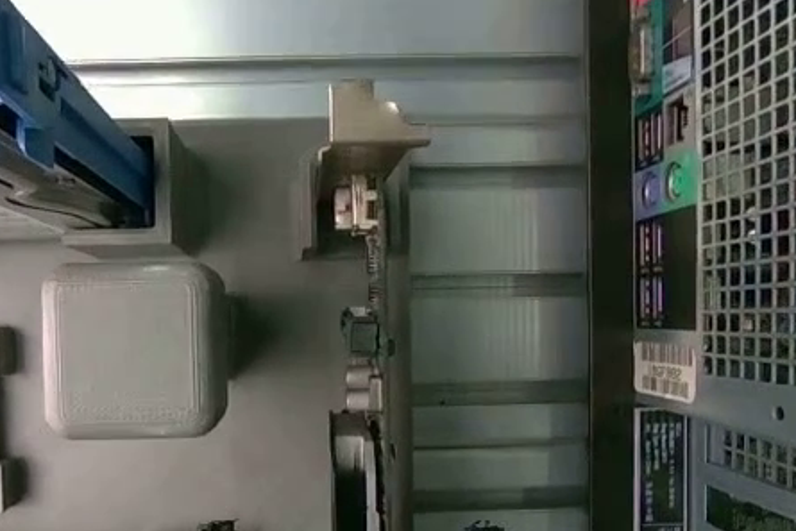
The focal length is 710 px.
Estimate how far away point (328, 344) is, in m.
0.254
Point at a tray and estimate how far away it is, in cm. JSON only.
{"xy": [269, 263], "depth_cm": 25.3}
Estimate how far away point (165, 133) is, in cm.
21.1
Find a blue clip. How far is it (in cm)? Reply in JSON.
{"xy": [8, 68], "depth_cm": 10.7}
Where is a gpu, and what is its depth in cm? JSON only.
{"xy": [360, 497], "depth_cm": 17.9}
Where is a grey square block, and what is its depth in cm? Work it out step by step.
Position in the image: (135, 347)
Opposite edges: (44, 351), (228, 346)
Apparent size = sqrt((228 - 44)^2 + (351 - 346)^2) = 184 px
Physical size ≈ 3.0 cm
Depth = focal length * physical size / apparent size = 710 * 3.0 / 184 = 11.6 cm
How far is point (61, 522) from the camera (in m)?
0.254
